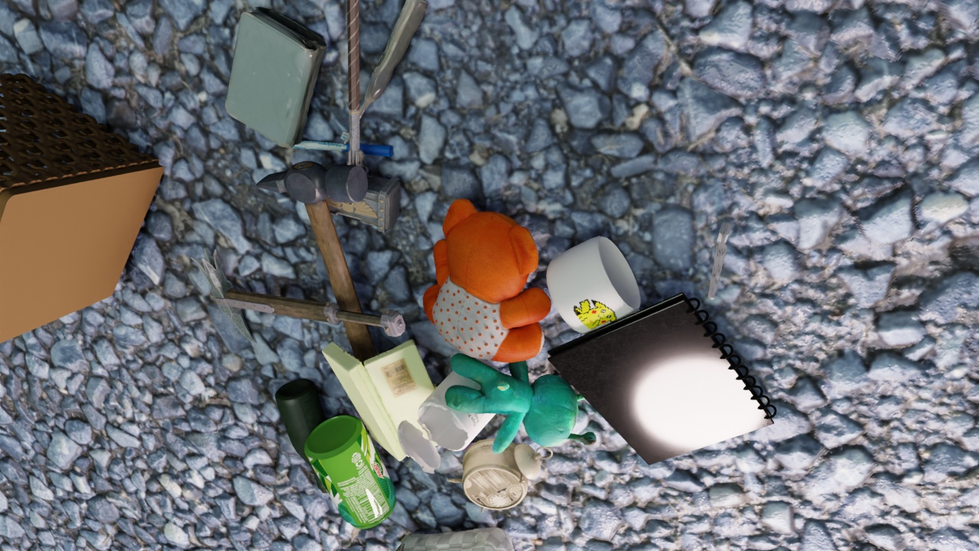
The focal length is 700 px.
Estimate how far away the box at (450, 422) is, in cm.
84.4
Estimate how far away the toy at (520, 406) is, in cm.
81.9
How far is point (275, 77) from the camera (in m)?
0.756
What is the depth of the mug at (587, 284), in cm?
76.1
